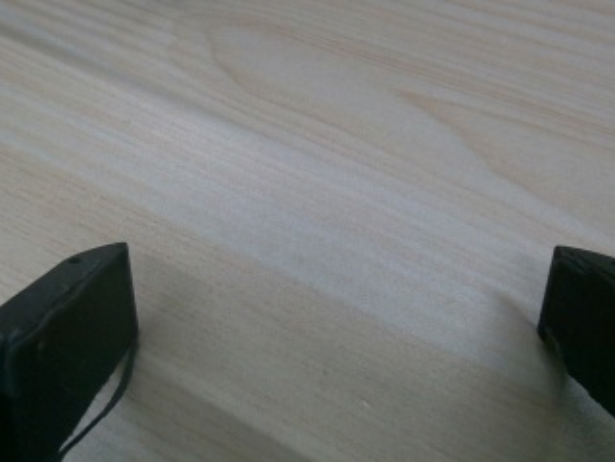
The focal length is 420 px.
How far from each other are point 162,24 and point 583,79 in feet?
0.46

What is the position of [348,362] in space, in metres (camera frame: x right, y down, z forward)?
(0.009, 0.030, 0.094)

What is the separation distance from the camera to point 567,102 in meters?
0.13

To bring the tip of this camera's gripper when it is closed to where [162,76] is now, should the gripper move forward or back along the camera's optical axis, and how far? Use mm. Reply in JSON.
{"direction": "forward", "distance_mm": 20}

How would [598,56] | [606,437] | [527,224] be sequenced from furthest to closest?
[598,56] > [527,224] > [606,437]

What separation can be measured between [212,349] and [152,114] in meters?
0.07

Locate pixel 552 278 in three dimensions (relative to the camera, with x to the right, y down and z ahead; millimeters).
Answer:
(46, 9, 79)

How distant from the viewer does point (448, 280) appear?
10.3 centimetres

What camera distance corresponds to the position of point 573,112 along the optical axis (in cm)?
12.9

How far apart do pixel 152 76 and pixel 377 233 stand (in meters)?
0.09

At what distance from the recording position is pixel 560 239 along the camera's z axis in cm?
10.9

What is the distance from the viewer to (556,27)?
0.15 m

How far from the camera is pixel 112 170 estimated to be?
116 millimetres

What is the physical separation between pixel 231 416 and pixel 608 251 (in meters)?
0.10

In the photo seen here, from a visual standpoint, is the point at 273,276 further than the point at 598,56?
No

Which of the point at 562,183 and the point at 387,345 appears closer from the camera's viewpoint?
the point at 387,345

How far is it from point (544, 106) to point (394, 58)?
4.9 cm

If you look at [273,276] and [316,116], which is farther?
[316,116]

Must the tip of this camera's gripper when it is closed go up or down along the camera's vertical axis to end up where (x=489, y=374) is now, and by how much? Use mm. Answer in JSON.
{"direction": "down", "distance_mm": 25}

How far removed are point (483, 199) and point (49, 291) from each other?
0.10 meters

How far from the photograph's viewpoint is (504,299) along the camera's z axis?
0.332 ft

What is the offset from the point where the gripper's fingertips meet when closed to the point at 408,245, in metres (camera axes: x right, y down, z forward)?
(0.019, -0.003, -0.005)

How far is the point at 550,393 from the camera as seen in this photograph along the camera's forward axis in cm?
9.2

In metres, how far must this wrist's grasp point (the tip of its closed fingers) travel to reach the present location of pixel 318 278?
0.01

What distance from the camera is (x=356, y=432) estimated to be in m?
0.09

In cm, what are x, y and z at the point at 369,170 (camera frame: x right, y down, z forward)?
(1.7, -1.7, 11.8)

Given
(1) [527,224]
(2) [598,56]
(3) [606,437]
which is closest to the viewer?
(3) [606,437]
